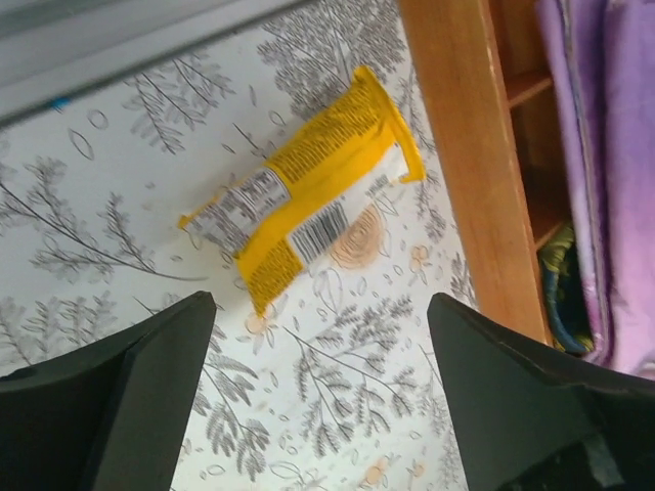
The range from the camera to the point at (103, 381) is 7.8 centimetres.
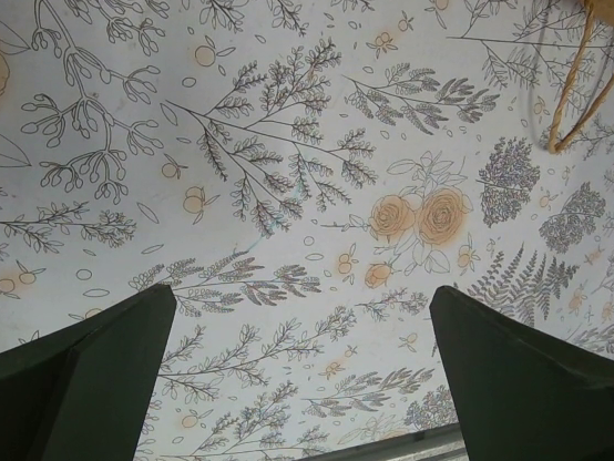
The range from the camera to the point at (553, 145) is 29.8 centimetres.
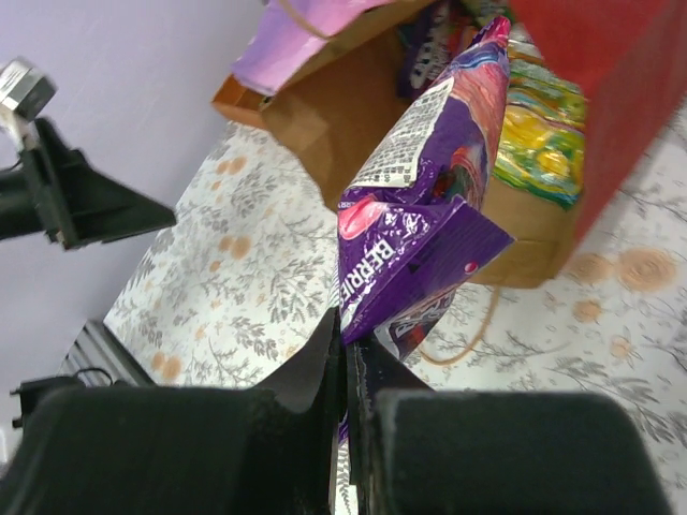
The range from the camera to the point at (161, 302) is 68.4 centimetres.
